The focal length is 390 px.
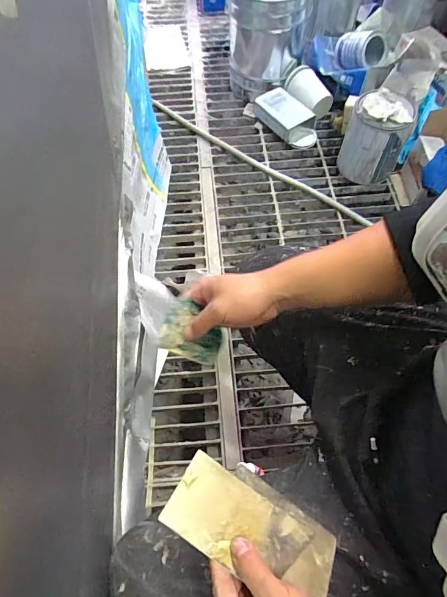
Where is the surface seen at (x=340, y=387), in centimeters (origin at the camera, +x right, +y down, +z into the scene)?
(16.0, 12.1, 53.7)

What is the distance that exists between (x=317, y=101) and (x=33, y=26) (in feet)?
2.887

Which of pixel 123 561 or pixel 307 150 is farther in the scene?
pixel 307 150

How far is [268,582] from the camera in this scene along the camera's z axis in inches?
13.43

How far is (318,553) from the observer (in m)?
0.396

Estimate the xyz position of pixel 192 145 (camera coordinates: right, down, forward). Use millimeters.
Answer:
(-99, -479, 1233)

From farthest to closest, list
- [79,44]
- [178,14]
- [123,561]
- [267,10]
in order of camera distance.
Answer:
[178,14]
[267,10]
[79,44]
[123,561]

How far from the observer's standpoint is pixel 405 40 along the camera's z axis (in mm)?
1165

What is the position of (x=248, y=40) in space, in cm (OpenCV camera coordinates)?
(7.3, -75.7, 115.8)

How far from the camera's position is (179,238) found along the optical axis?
1.100 m

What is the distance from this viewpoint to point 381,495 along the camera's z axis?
0.454 m

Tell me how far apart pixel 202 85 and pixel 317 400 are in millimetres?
1206

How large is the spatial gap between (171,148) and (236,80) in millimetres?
339

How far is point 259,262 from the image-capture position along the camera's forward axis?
654mm

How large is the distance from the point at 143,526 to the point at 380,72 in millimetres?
1246

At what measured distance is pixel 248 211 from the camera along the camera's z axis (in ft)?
3.728

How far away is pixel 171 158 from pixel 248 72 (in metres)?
0.455

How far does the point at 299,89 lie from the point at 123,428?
42.97 inches

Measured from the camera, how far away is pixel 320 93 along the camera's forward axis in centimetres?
119.7

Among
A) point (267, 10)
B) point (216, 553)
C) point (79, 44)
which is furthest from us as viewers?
point (267, 10)

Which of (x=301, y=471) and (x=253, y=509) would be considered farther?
(x=301, y=471)

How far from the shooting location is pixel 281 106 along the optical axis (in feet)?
3.975

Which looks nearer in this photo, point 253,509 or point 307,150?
point 253,509
